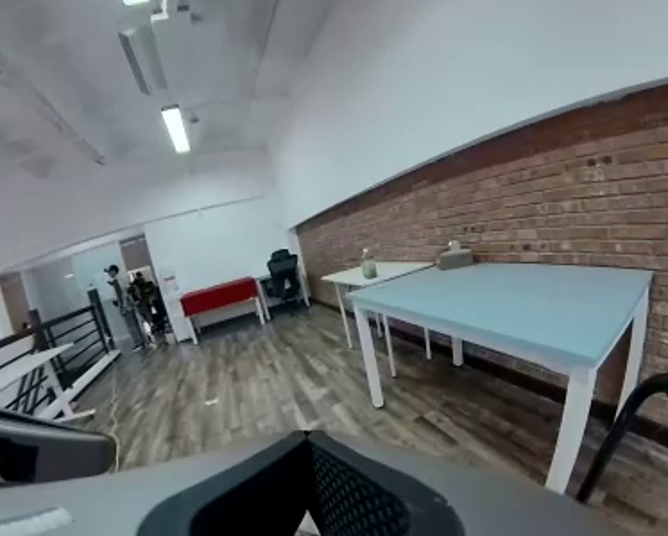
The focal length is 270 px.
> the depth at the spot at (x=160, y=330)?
14.0 feet
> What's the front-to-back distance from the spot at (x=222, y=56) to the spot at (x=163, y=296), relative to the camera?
5.5 feet
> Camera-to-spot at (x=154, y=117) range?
10.0 feet
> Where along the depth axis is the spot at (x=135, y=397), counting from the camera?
6.9 feet
